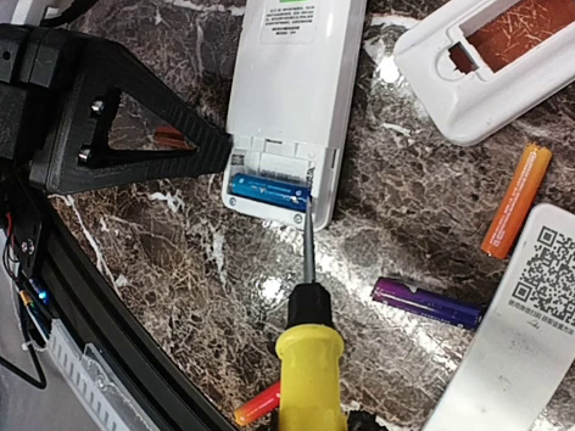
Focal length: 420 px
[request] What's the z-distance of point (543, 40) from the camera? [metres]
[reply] 0.119 metres
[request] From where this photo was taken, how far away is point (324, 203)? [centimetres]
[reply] 16.9 centimetres
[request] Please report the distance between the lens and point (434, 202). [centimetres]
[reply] 15.4 centimetres
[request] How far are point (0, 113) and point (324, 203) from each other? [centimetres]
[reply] 13.0 centimetres
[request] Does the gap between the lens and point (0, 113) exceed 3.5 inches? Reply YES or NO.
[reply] YES
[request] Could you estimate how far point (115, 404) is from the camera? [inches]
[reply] 10.7 inches
